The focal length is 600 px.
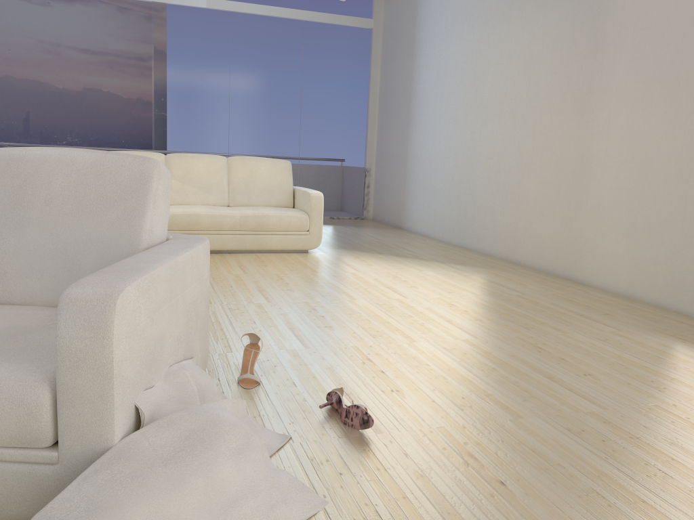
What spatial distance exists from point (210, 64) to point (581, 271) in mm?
5604

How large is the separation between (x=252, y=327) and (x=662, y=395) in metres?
1.87

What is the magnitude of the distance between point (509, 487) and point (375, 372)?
0.93m

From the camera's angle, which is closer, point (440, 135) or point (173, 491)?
point (173, 491)

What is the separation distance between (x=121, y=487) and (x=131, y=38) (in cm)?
1433

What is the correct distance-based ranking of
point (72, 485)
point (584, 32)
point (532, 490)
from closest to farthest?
point (72, 485)
point (532, 490)
point (584, 32)

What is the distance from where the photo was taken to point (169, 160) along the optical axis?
18.6ft

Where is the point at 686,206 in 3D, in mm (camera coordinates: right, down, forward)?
(2138, -340, 3788)

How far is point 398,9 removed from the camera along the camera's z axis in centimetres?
803

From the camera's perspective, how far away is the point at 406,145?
7831 millimetres

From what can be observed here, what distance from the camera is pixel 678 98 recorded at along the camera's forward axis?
383cm

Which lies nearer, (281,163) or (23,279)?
(23,279)

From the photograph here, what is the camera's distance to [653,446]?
1933mm

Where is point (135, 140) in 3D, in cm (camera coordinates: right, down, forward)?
(-496, -280, 1409)

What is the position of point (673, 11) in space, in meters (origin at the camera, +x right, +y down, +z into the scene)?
(2.10, -1.60, 3.87)

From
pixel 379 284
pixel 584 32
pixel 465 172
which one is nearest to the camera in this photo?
pixel 379 284

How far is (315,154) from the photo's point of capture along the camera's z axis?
864cm

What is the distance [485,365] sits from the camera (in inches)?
104

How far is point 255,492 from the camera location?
1.37 metres

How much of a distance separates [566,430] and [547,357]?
81cm

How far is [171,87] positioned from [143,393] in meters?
7.19

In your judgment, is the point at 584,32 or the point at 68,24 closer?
the point at 584,32

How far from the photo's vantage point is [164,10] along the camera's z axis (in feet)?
25.3
